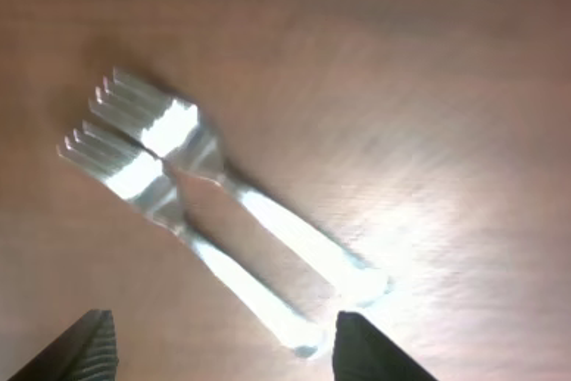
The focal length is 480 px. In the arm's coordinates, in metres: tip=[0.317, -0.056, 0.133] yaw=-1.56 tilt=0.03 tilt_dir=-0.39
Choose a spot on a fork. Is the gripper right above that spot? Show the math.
Fork: pixel (116, 162)
Where the gripper would land: (218, 114)
Offset right in the image ~ -0.049 m
Offset up in the image ~ -0.025 m
Image right, in the arm's axes = (cos(yaw), sin(yaw)) = (cos(-1.56), sin(-1.56)) = (0.011, -1.000)
Image up, in the arm's axes = (-sin(yaw), cos(yaw)) = (1.000, 0.011)
Move = offset right * image right + offset up * image up = -0.049 * (0.011, -1.000) + (-0.025) * (1.000, 0.011) = (-0.026, 0.049) m
Goal = tip + move = (0.317, -0.056) + (-0.026, 0.049) = (0.291, -0.007) m
Length of the move = sqrt((-0.026)**2 + 0.049**2) = 0.055 m
Lined up (within 0.02 m)? 0.055 >= 0.02, so no
